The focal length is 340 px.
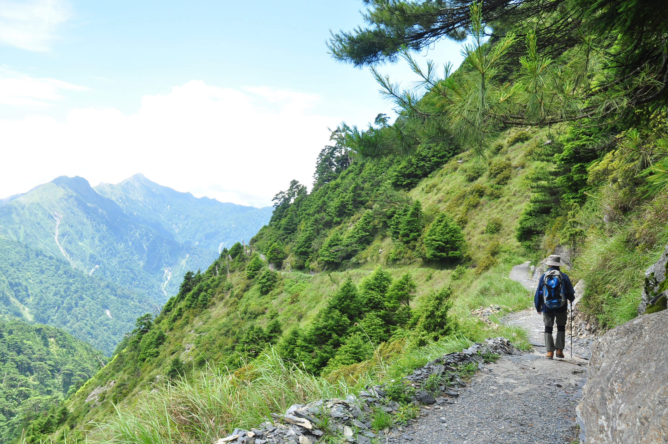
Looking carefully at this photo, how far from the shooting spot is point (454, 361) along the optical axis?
4508 millimetres

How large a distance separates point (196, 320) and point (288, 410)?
4092 centimetres

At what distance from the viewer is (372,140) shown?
4.92m

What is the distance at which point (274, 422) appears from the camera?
293 centimetres

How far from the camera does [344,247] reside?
114ft

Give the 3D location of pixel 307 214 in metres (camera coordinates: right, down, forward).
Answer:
(-3.99, -1.10, 51.16)

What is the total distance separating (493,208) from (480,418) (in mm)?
23484

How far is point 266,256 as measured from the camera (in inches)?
1866

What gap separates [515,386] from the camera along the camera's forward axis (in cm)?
392

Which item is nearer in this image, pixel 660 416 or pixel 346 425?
pixel 660 416

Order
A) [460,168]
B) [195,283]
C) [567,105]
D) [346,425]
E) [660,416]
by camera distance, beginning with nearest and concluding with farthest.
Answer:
[660,416]
[346,425]
[567,105]
[460,168]
[195,283]

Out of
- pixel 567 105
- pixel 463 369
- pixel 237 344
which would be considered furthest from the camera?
pixel 237 344

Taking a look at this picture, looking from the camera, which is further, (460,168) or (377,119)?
(460,168)

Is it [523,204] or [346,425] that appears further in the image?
[523,204]

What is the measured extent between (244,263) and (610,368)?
160 ft

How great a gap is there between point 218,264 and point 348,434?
54.0 m

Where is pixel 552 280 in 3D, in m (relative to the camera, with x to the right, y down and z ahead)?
(3.23, 0.86, 4.99)

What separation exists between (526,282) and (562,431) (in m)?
12.3

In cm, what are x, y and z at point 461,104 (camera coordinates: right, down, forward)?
(139, -128, 368)

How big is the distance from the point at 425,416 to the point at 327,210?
43.1 metres

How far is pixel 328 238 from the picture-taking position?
37.7 m

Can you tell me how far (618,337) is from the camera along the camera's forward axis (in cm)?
249

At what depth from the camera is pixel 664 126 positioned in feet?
13.5
